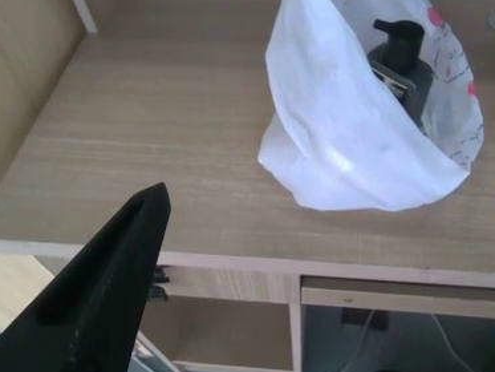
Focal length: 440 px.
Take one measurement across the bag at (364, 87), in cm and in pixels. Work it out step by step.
True size ~ 21.3 cm
Edge pixels: (271, 86), (474, 90)
Size in pixels = sqrt((474 - 271)**2 + (90 - 86)**2) = 203 px
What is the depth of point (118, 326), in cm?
9.5
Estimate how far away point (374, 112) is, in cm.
37.5
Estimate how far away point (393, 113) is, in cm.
37.9
